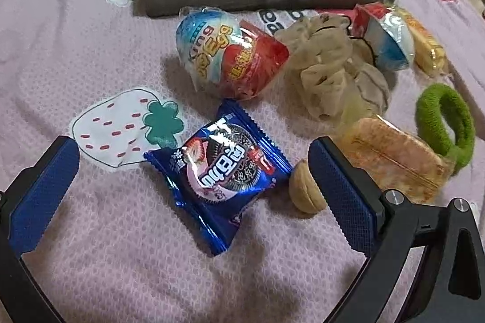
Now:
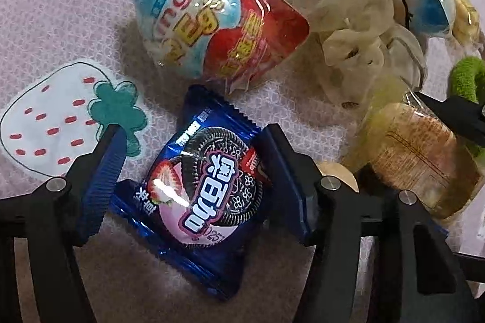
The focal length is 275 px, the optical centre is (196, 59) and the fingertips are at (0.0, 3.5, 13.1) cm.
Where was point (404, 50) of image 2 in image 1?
[368, 79]
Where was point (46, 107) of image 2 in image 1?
[111, 117]
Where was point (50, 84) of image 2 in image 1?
[114, 102]
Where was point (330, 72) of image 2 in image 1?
[310, 95]
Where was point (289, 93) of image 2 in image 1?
[284, 113]
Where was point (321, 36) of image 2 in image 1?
[301, 70]
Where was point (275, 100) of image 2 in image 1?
[274, 117]
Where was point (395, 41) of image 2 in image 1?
[360, 73]
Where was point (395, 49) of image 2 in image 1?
[360, 78]
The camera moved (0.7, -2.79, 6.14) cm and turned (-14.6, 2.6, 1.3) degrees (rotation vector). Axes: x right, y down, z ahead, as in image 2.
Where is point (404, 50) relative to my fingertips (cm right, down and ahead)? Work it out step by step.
Match in image 1: (368, 79)
Lens distortion: too large to triangulate
Estimated depth ≈ 11.3 cm
Right of the camera ≈ 10.8 cm
Down from the camera ≈ -0.5 cm
From the fingertips = (right, down, depth) − fingertips = (10.8, -0.5, 11.3) − (0.0, 3.5, 13.1) = (10.8, -4.0, -1.8) cm
Would the fingertips close on that exact spot? no
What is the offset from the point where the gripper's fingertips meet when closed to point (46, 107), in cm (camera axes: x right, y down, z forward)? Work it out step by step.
Match in image 1: (111, 117)
Lens distortion: significant, but it mostly cancels in the depth
With the camera's turn undone = (111, 117) rotated by (14.6, -2.6, -1.3) degrees = (100, 48)
Disparity in y = 48 − 107 = -59 px
Pixels from centre = 48 − 59 = -11 px
Depth = (focal length × move down − pixels from centre × move ahead) / disparity = (275 × (-2.79) − (-11) × 6.14) / (-59) = (-767.25 − (-67.54)) / (-59) = -699.71 / (-59) = 11.9 cm
Right of the camera ≈ -7.4 cm
Down from the camera ≈ 2.3 cm
From the fingertips = (right, down, depth) − fingertips = (-7.4, 2.3, 11.9) − (0.0, 3.5, 13.1) = (-7.4, -1.2, -1.2) cm
Would the fingertips close on that exact spot? no
